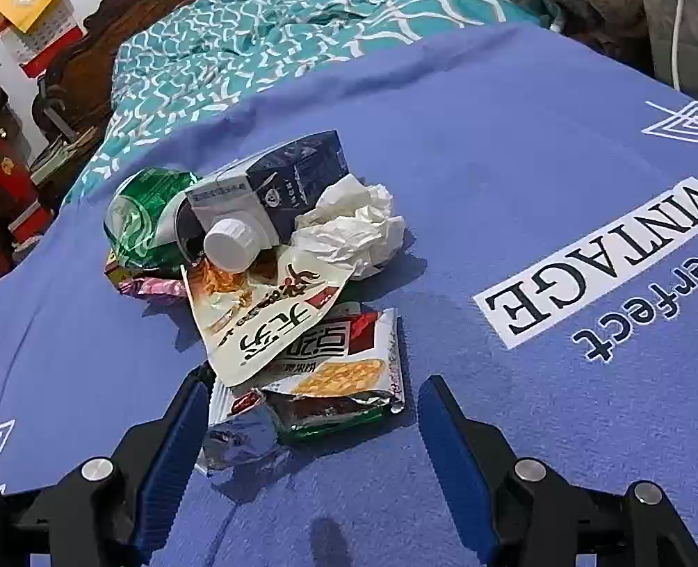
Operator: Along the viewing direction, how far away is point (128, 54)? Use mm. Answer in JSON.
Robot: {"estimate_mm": 1621}
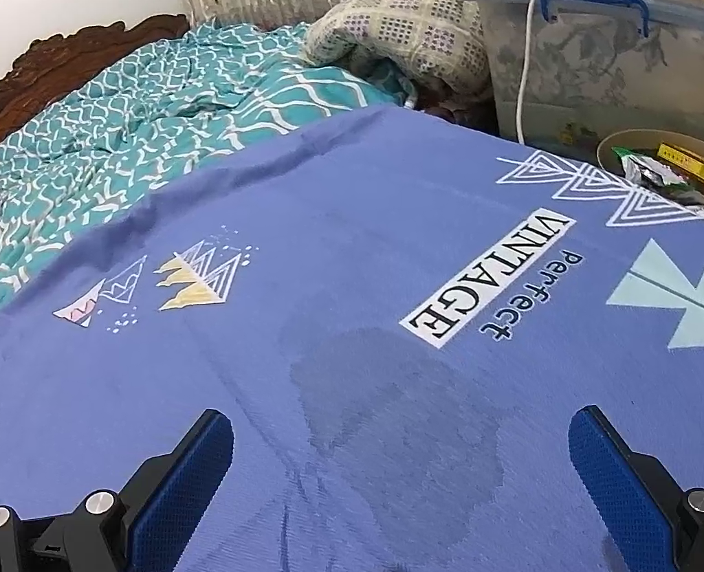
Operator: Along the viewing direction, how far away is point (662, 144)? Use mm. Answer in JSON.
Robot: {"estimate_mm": 398}
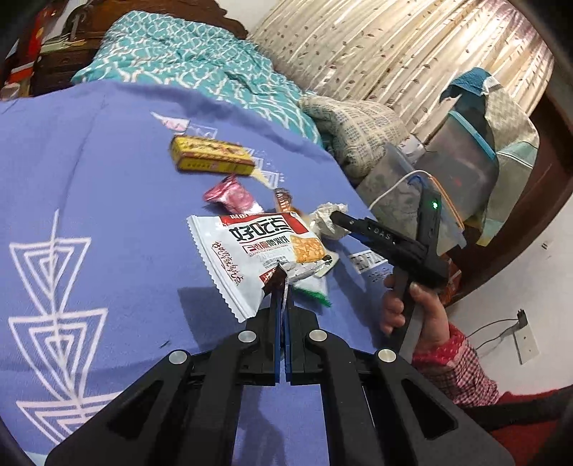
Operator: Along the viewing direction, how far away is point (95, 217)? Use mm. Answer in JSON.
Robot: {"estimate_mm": 147}
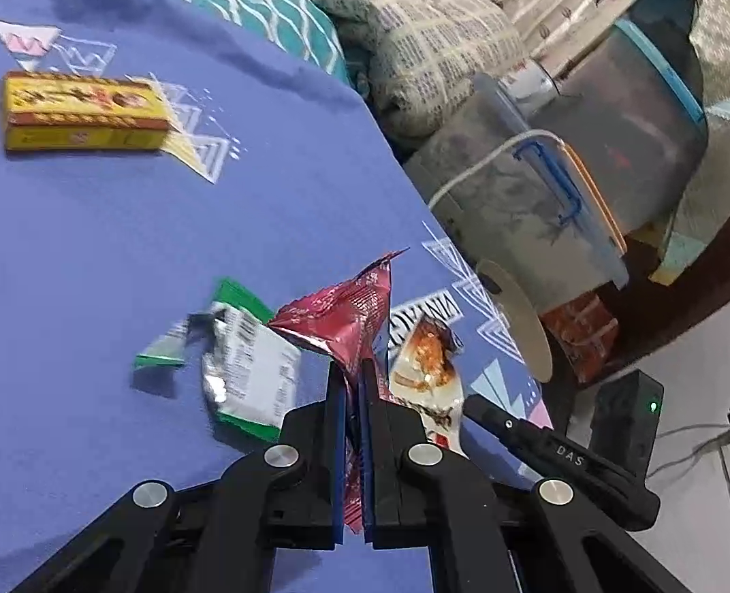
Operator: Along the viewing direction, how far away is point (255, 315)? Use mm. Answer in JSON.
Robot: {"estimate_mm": 239}
